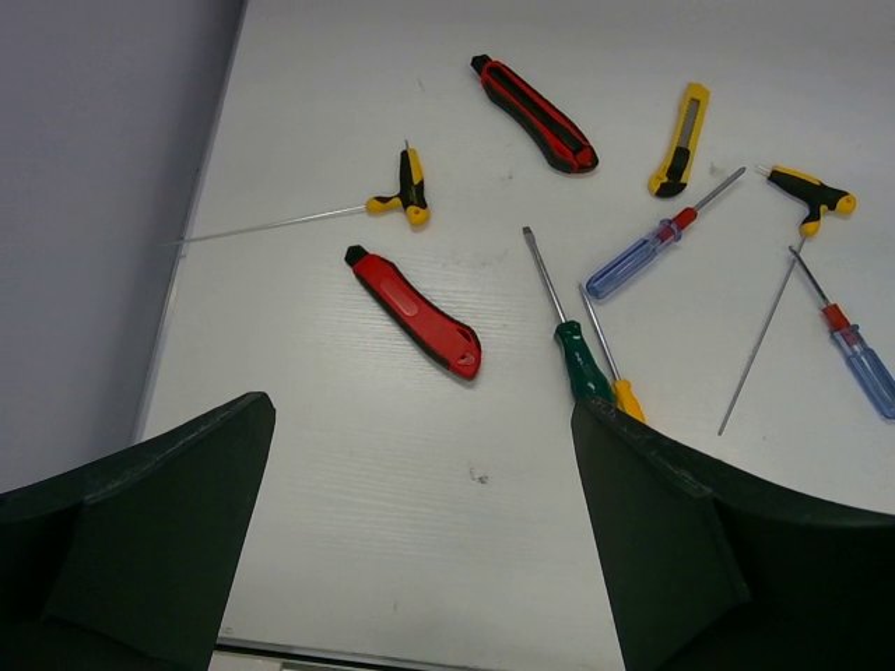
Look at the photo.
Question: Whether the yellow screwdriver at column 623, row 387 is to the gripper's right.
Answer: Yes

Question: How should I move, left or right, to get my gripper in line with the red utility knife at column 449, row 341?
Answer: right

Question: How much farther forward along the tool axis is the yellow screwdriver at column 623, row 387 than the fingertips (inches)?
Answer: Roughly 6.8 in ahead of the tips.

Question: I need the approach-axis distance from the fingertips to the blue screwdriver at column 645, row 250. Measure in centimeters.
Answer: 27.9 cm ahead.

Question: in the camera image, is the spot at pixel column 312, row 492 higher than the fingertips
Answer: No.

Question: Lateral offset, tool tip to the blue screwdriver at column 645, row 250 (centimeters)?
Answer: Close to 17.9 cm to the right.

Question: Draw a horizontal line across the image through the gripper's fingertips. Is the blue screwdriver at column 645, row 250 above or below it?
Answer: The blue screwdriver at column 645, row 250 appears above the gripper's fingertips in the image.

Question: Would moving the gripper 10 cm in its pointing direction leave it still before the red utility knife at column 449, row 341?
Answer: Yes

